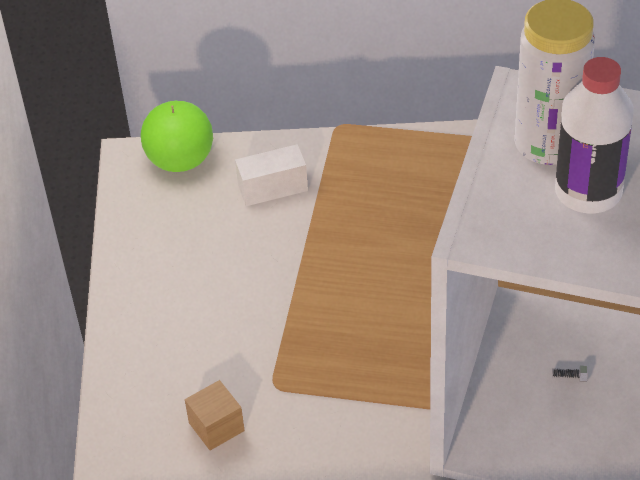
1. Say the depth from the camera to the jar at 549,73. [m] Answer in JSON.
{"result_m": 1.37}
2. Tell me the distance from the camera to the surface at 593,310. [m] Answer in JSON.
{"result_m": 1.75}
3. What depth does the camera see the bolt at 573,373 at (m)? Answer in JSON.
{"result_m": 1.68}
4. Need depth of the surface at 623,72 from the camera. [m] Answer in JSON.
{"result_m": 2.27}
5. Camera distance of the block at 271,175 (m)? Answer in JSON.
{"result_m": 1.87}
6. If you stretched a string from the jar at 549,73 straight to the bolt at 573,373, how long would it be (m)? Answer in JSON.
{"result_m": 0.42}
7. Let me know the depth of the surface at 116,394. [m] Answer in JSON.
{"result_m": 1.72}
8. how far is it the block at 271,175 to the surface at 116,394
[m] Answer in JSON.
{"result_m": 0.32}
